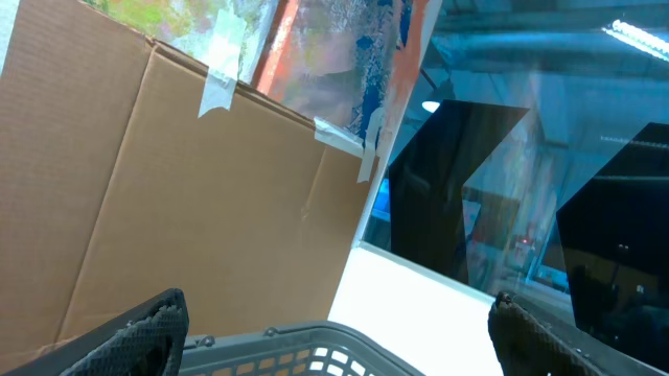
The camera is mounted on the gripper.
Input: Now find how far pixel [320, 275] is from pixel [283, 323]. [cm] Tell me briefly.
Output: About 13.7 cm apart.
Input: Now find how far pixel [410, 305] is from pixel [270, 291]. [cm] Tell me briefly.
Output: About 32.5 cm apart.
Input: Now find how far pixel [266, 201] is from pixel [554, 268]. [cm] Tell me briefly.
Output: About 58.7 cm apart.
Input: Please tell me the depth of pixel [554, 268] as seen from the camera. [cm] Tell me briefly.
Output: About 67.6 cm from the camera.
Input: the camera and pixel [266, 201] less than 30 cm apart?
Output: no
Input: Please report the distance between the lens and pixel [410, 305]. [cm] Tell me briefly.
Output: Close to 78.9 cm.
